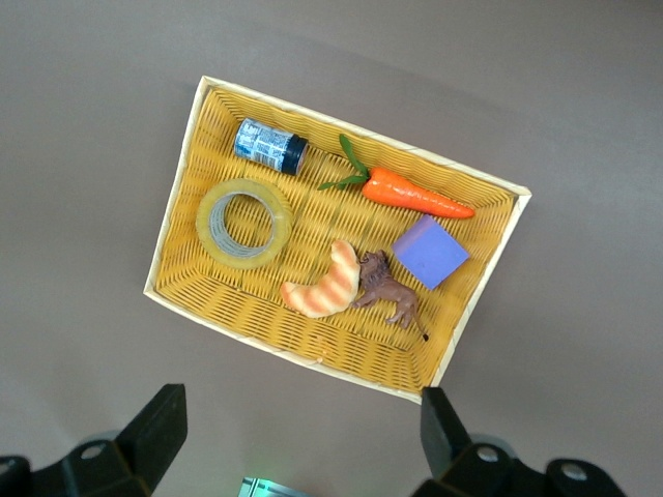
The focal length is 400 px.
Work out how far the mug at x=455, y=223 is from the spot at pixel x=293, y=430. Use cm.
I don't see the mug anywhere in the frame.
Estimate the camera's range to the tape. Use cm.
53.6 cm
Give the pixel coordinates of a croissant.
x=326, y=285
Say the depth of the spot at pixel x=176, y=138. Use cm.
52.1 cm
